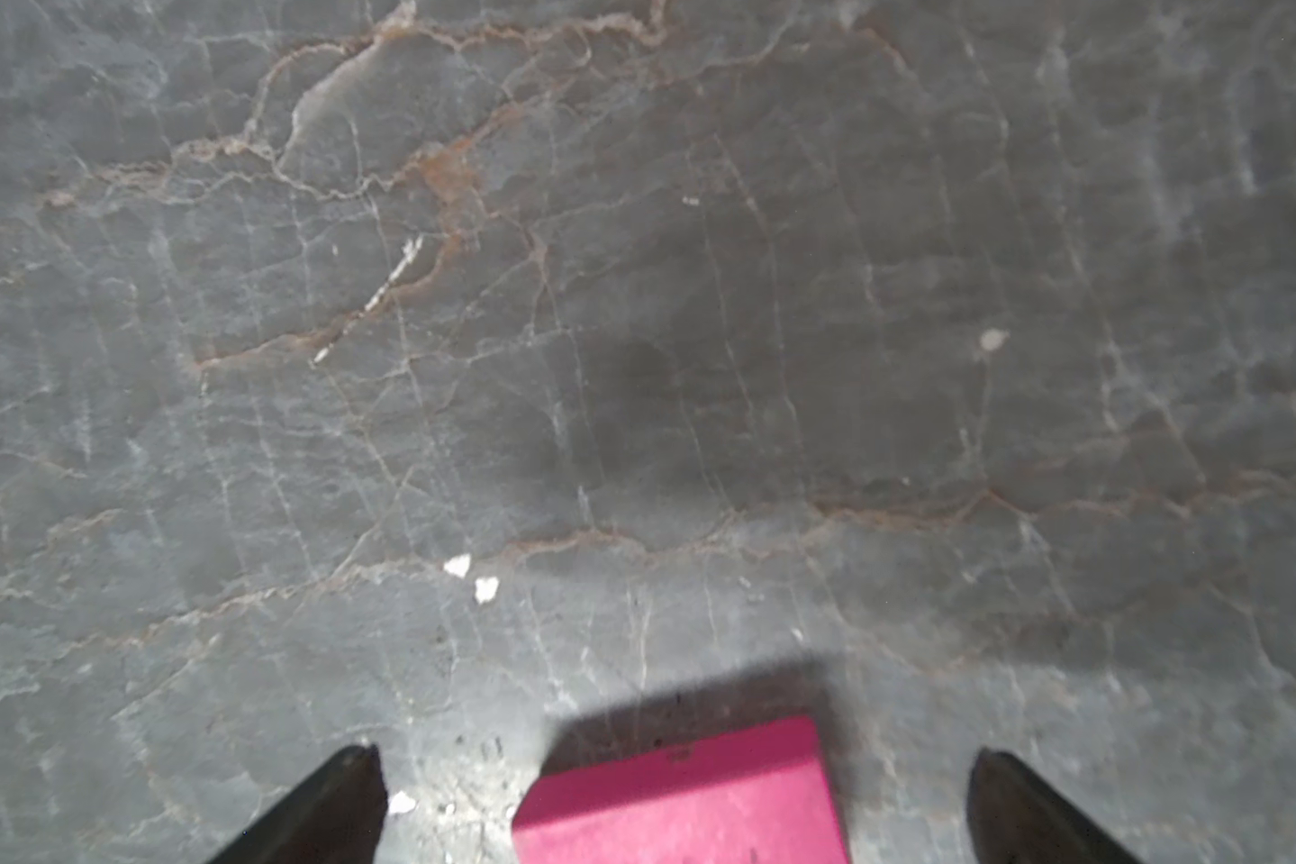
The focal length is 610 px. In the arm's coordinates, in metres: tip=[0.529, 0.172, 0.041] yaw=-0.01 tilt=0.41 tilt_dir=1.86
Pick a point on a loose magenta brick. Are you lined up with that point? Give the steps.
Loose magenta brick: pixel (684, 847)
Spot straight below the gripper: (705, 694)
Gap right in the picture ~ -0.003 m
Gap up in the picture ~ -0.020 m
Picture right, in the arm's axes = (cos(yaw), sin(yaw)) = (cos(-0.01), sin(-0.01)) = (1.000, -0.010)
Picture up, in the arm's axes = (-sin(yaw), cos(yaw)) = (0.010, 1.000)
Move = gap right * picture right + gap up * picture up = -0.003 * (1.000, -0.010) + (-0.020) * (0.010, 1.000) = (-0.003, -0.020) m
Goal = tip + move = (0.529, 0.172) + (-0.003, -0.020) = (0.526, 0.152) m
Length of the move = sqrt((-0.003)**2 + (-0.020)**2) = 0.02022 m
Lined up (within 0.02 m)? 0.02022 >= 0.02, so no
